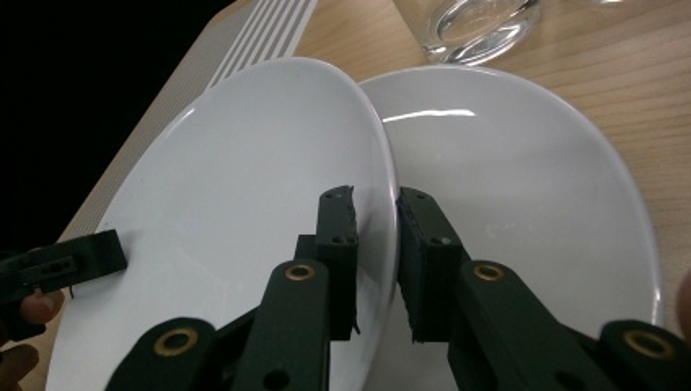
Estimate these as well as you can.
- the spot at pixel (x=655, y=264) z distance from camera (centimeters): 8.8
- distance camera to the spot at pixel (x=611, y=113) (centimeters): 13.2
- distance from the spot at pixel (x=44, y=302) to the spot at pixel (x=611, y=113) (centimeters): 29.6
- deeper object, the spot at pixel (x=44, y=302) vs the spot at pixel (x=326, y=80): spot at pixel (x=44, y=302)
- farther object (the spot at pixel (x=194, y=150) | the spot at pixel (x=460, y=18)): spot at pixel (x=194, y=150)
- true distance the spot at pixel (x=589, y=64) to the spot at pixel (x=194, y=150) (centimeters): 20.3
